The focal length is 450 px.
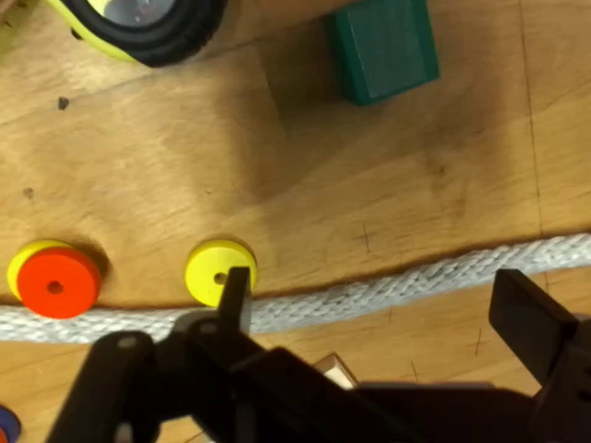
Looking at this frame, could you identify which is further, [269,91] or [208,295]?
[208,295]

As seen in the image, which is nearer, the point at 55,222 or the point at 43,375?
the point at 55,222

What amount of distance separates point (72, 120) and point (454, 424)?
197mm

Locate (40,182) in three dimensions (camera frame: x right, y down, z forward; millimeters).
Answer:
(-122, -19, 214)

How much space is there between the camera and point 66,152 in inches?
8.28

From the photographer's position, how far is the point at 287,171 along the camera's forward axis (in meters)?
0.227

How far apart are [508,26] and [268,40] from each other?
116 millimetres

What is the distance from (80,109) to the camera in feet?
0.671

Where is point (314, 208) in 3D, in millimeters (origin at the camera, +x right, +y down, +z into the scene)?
(10, -7, 236)

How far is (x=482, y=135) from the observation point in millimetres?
234

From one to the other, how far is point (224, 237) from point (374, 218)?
8.1 centimetres

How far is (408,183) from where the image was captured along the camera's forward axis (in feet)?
0.780

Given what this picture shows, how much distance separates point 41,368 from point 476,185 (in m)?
0.259

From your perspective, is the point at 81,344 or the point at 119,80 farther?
the point at 81,344

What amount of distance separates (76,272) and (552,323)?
19.4 centimetres

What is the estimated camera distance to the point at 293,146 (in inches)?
8.77

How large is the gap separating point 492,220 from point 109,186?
0.203m

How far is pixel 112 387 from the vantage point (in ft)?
0.299

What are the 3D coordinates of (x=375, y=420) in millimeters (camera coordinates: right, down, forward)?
(13, 33, 75)

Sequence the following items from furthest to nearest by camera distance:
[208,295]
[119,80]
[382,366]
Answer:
[382,366] → [208,295] → [119,80]

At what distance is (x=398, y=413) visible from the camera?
0.087m

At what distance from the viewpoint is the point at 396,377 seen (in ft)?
0.933

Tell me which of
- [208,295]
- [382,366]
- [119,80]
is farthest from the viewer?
[382,366]
